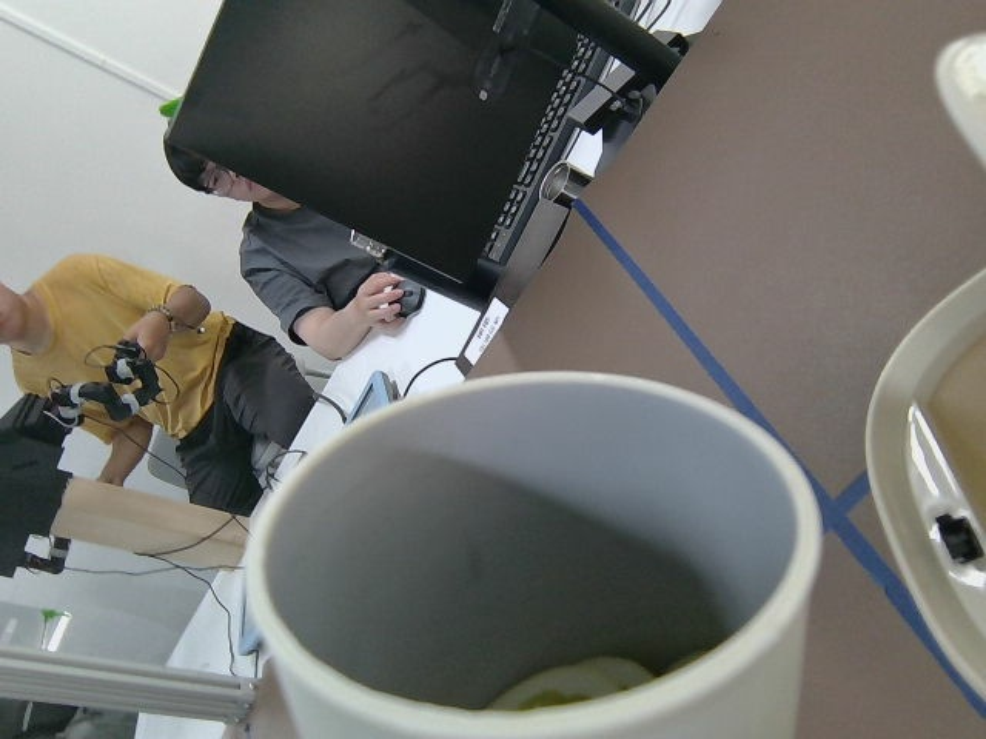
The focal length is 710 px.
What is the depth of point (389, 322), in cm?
130.2
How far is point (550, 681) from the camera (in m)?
0.151
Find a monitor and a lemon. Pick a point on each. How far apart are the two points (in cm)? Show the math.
Monitor: at (402, 122), depth ≈ 68.7 cm
Lemon: at (578, 685), depth ≈ 14.7 cm
Gap across the image ≈ 32.0 cm
Depth gap = 68.7 - 14.7 = 54.0 cm
Straight-line distance = √(gap across the image² + depth gap²) = √(32.0² + 54.0²) = 62.8 cm
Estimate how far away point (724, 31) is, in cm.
58.2
